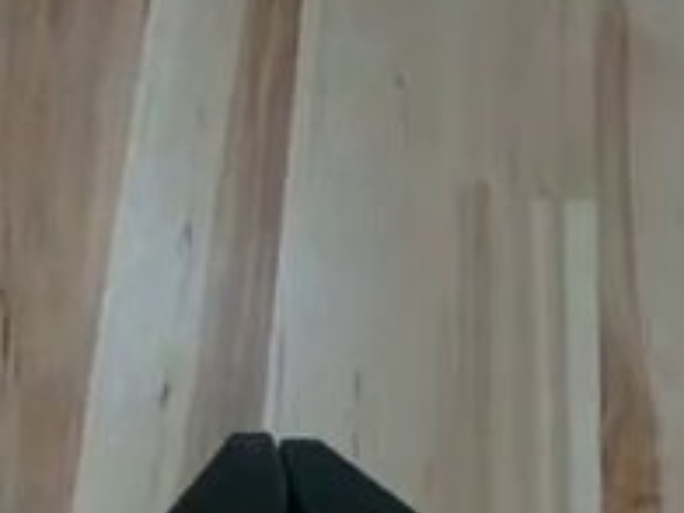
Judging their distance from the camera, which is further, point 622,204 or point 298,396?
point 622,204

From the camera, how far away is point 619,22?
0.361 metres

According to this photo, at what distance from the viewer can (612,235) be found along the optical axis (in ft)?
1.080

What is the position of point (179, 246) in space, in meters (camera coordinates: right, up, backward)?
(-0.044, 0.003, -0.298)

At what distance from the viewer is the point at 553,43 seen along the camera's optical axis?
352 millimetres

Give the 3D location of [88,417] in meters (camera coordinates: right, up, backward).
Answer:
(-0.063, -0.040, -0.274)

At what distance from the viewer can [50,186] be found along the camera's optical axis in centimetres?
29.7

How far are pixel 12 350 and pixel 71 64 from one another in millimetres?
86

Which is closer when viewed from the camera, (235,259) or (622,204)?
(235,259)

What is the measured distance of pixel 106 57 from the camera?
0.317m

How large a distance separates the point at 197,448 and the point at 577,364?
0.104 meters

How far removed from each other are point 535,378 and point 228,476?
21.9 cm

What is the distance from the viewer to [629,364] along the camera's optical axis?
12.36 inches

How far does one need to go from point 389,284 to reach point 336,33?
7.9 cm

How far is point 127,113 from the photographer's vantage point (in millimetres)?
311

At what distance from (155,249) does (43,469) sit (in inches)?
2.59

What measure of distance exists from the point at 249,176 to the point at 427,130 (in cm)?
5.4

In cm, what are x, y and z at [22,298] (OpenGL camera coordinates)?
(-8.3, -1.1, -28.3)

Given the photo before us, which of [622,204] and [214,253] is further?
[622,204]

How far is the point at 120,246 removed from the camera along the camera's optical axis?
0.966 ft

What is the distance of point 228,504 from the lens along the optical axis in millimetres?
88
